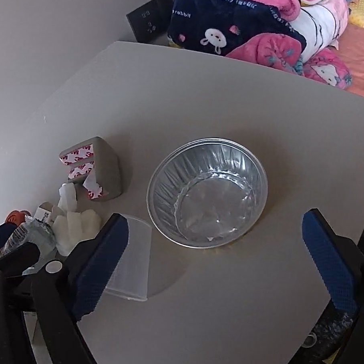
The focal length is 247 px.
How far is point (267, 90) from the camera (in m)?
0.256
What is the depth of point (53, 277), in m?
0.061
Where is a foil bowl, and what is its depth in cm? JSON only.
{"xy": [208, 192], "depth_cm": 19.8}
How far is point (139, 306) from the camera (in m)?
0.149
